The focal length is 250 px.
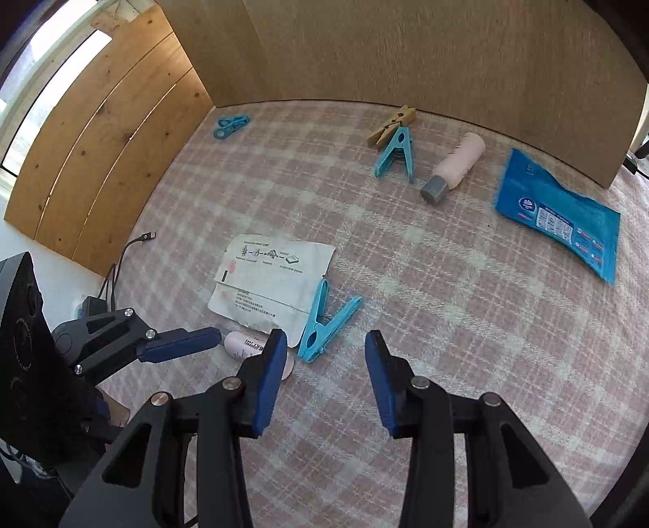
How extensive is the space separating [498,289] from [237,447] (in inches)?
6.28

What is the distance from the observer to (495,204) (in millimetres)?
140

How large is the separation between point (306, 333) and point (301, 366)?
27 mm

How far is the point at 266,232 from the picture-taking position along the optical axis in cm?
20.7

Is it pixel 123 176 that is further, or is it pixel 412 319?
pixel 123 176

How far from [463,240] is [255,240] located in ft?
0.526

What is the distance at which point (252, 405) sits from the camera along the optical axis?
69 mm

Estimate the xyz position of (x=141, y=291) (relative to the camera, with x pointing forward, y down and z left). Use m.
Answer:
(0.262, 0.027, 0.240)

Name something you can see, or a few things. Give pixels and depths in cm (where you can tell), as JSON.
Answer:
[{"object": "tube", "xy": [252, 345], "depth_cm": 16.2}, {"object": "wooden peg", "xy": [392, 124], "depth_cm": 18.3}, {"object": "blue wipes packet", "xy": [560, 215]}, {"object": "grey cap", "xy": [435, 189], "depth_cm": 15.0}]

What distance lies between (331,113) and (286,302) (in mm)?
200

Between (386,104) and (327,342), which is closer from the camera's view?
(327,342)

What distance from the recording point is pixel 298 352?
15.4cm

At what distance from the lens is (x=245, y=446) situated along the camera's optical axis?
159 mm

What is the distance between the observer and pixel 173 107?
0.294 metres

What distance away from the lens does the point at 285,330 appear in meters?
0.162

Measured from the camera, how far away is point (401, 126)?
184 mm

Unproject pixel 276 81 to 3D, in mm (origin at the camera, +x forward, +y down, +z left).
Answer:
(238, -233, 61)

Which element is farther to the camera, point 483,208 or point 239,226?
point 239,226
